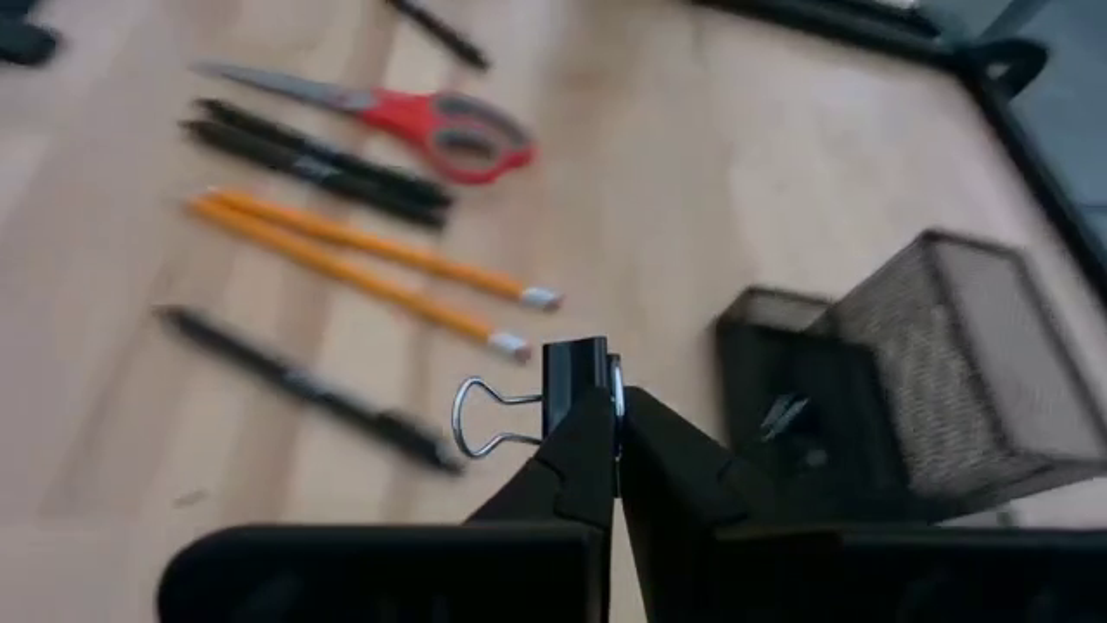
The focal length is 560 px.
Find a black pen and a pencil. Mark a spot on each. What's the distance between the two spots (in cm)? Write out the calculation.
Black pen: pixel (386, 424), depth ≈ 23.3 cm
Pencil: pixel (251, 227), depth ≈ 26.5 cm
Difference in the image plane ≈ 11.5 cm
Depth difference = 26.5 - 23.3 = 3.2 cm
Total distance = √(difference in the image plane² + depth difference²) = √(11.5² + 3.2²) = 11.9 cm
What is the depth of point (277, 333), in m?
0.247
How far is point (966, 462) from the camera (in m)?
0.212
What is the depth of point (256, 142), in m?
0.287
